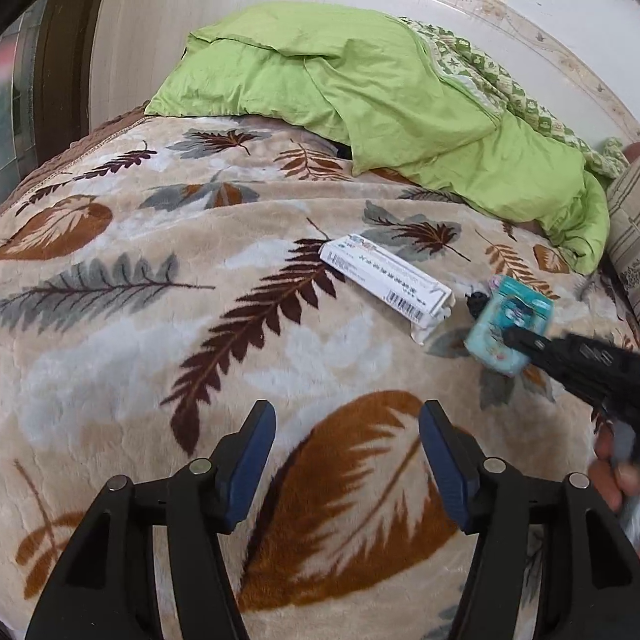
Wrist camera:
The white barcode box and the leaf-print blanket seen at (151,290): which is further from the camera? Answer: The white barcode box.
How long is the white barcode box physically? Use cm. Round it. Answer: 11cm.
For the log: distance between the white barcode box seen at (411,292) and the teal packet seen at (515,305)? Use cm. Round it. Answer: 10cm.
